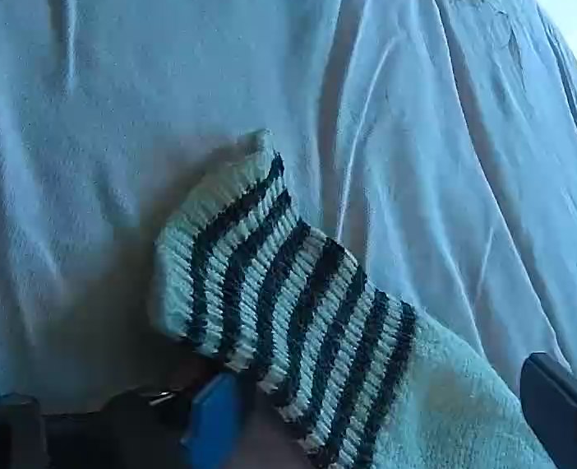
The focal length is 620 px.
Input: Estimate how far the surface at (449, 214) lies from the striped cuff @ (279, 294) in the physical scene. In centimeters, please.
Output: approx 12.1 cm
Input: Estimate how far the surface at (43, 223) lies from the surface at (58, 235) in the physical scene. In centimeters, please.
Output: approx 0.4 cm
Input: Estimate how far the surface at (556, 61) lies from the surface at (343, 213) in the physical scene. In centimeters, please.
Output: approx 39.4 cm
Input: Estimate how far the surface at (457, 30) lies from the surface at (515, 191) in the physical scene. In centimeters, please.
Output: approx 9.8 cm
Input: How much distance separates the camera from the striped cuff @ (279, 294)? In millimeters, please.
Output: It's roughly 152 mm from the lens.
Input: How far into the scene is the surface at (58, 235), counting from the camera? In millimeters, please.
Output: Roughly 121 mm from the viewpoint.
